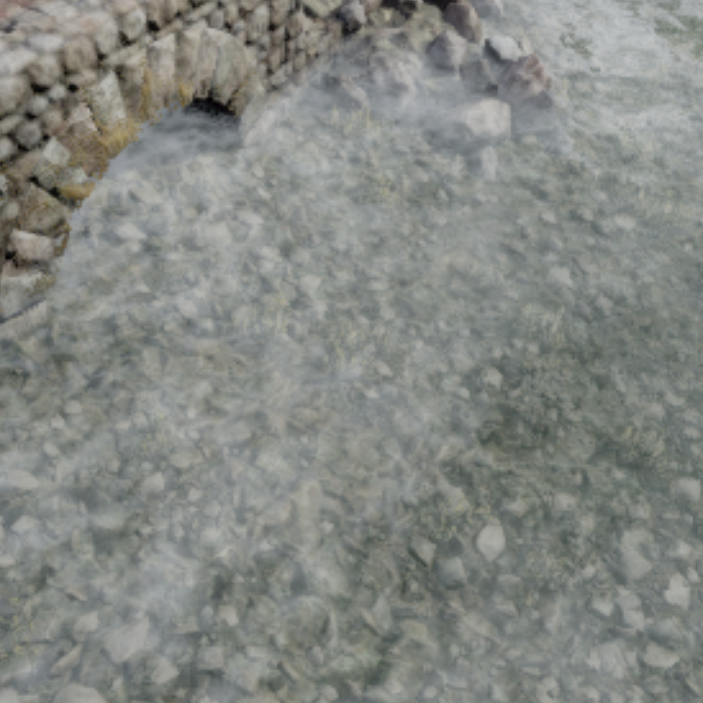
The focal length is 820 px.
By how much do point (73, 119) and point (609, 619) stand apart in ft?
15.4

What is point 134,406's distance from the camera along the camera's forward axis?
5827mm

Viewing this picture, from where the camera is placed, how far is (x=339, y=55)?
29.3 feet

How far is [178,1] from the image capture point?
6152mm

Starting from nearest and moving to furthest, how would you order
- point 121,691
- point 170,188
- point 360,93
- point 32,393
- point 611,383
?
point 121,691, point 32,393, point 611,383, point 170,188, point 360,93

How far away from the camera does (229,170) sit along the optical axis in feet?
24.9

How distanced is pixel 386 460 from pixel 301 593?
1145 millimetres

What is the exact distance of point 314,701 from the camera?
15.2ft

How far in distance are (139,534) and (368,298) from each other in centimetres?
262

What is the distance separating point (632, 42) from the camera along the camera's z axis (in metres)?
11.1

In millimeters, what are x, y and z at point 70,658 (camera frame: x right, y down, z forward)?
(-1407, 1616, 4680)

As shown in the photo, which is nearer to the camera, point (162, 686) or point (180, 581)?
point (162, 686)

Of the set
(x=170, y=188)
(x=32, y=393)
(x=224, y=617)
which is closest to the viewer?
(x=224, y=617)

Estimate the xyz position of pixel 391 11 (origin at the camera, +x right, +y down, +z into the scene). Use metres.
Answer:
(0.52, -3.76, 9.28)

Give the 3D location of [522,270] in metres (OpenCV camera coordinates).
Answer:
(1.60, -0.74, 7.39)

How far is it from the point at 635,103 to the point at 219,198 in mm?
5641

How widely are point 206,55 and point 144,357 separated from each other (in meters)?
2.41

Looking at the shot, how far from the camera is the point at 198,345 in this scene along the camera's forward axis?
620 cm

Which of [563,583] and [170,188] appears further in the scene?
[170,188]

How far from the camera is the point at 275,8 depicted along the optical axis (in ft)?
24.3

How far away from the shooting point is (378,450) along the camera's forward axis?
5.88m

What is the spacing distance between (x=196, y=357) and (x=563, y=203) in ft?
13.6

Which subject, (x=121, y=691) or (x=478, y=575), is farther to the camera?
(x=478, y=575)
